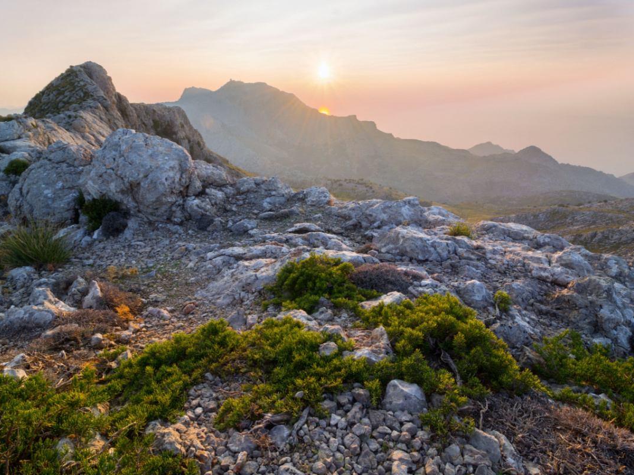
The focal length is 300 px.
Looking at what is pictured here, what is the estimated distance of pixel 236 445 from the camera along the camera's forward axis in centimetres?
405

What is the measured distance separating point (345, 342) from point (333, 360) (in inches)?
24.0

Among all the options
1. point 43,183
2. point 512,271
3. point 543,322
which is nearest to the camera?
point 543,322

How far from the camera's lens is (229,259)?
37.8ft

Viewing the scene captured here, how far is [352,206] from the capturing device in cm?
1736

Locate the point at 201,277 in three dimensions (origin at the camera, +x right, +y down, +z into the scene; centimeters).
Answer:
(-411, 144, 1076)

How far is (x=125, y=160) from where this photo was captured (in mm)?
14873

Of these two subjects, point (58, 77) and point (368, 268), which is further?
point (58, 77)

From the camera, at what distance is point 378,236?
1371 centimetres

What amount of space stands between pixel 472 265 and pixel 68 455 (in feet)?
38.7

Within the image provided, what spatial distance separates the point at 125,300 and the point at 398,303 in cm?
756

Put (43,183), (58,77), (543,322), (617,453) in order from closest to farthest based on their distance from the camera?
(617,453) → (543,322) → (43,183) → (58,77)

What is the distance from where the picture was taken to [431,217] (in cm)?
1716

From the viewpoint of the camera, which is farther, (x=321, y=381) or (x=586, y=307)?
(x=586, y=307)

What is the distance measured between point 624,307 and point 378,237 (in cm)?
819

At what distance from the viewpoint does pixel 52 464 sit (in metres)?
3.25

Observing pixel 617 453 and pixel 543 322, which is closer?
pixel 617 453

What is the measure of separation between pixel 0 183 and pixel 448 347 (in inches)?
939

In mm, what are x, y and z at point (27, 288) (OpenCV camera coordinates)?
(-9153, 1629, 9503)

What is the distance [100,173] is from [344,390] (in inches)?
620

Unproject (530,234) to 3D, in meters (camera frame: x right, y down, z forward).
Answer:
(10.75, -0.15, 15.16)

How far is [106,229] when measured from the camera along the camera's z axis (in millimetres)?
13738

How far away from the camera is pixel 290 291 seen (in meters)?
8.55
